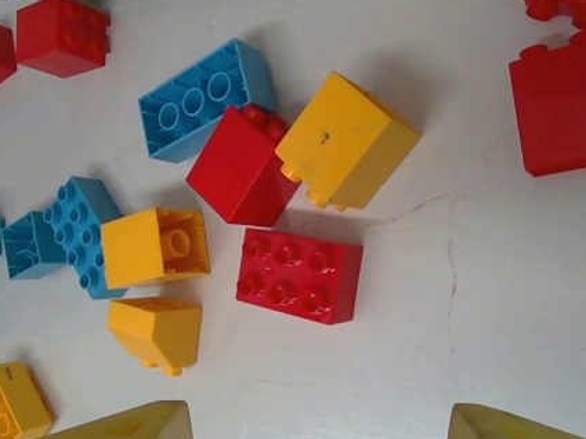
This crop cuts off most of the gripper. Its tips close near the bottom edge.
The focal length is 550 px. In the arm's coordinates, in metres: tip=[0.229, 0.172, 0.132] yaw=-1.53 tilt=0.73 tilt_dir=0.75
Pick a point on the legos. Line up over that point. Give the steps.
Legos: at (299, 276)
Where the gripper would land: (486, 347)
Offset right in the image ≈ -0.069 m
Offset up in the image ≈ 0.025 m
Image right, in the arm's axes = (cos(yaw), sin(yaw)) = (cos(-1.53), sin(-1.53)) = (0.041, -0.999)
Image up, in the arm's axes = (-sin(yaw), cos(yaw)) = (0.999, 0.041)
Move = offset right · image right + offset up · image up = -0.069 · (0.041, -0.999) + 0.025 · (0.999, 0.041) = (0.022, 0.070) m
Goal = tip + move = (0.229, 0.172) + (0.022, 0.070) = (0.251, 0.242) m
Length of the move = √(0.022² + 0.070²) = 0.073 m
Lined up before the move (within 0.02 m)? 0.073 ≥ 0.02, so no
